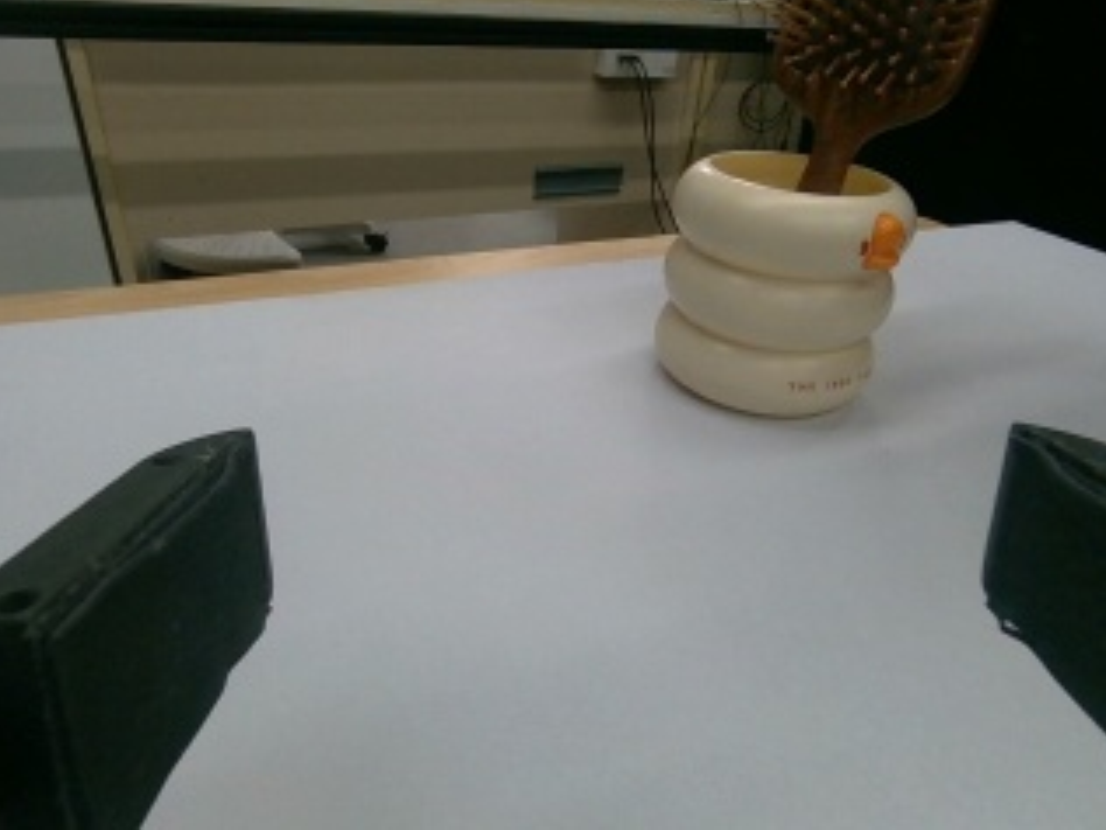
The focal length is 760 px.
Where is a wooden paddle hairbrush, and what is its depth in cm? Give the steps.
Location: (873, 47)
Opposite edges: (782, 91), (957, 91)
Apparent span = 957 − 782 = 175 px
Physical span ≈ 6.9 cm
Depth = focal length × physical span ÷ apparent span = 760 × 6.9 ÷ 175 = 30.0 cm
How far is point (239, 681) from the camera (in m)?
0.198
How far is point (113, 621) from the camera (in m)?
0.061
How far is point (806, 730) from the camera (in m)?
0.196
